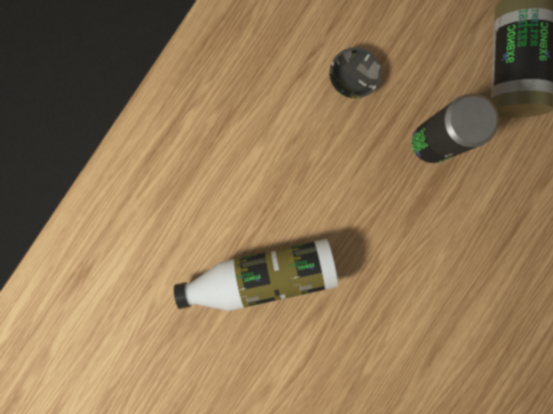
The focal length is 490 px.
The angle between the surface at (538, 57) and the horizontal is 1 deg.
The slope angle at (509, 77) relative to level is 51 deg.
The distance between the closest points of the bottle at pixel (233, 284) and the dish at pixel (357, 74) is 17.3 centimeters.
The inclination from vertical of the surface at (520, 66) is 60 deg.
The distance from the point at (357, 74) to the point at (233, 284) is 30.0 centimeters.
